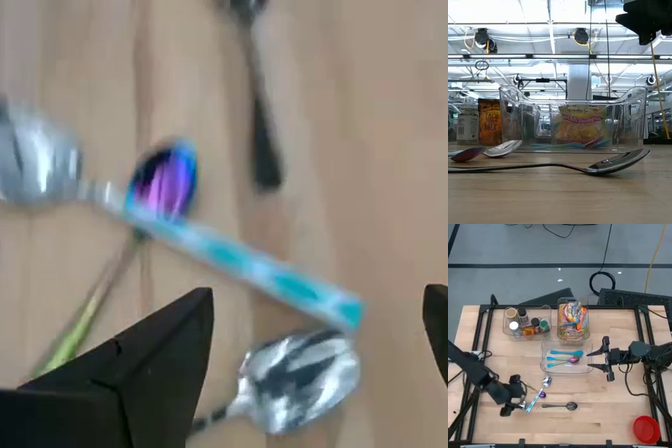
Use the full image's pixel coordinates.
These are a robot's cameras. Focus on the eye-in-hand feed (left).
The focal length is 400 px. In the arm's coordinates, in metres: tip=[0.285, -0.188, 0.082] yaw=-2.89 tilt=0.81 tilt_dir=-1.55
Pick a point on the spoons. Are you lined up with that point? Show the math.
Spoons: at (8, 157)
Going straight down, the gripper lands at: (255, 346)
Gap right in the picture ≈ -0.124 m
Gap up in the picture ≈ 0.083 m
Picture right, in the arm's axes = (cos(yaw), sin(yaw)) = (cos(-2.89), sin(-2.89)) = (-0.969, -0.249)
Picture up, in the arm's axes = (-sin(yaw), cos(yaw)) = (0.249, -0.969)
Move = gap right × picture right + gap up × picture up = -0.124 × (-0.969, -0.249) + 0.083 × (0.249, -0.969) = (0.141, -0.050) m
Goal = tip + move = (0.285, -0.188) + (0.141, -0.050) = (0.426, -0.238) m
Length of the move = √(0.141² + (-0.050)²) = 0.150 m
Lined up (within 0.02 m)? 0.150 ≥ 0.02, so no
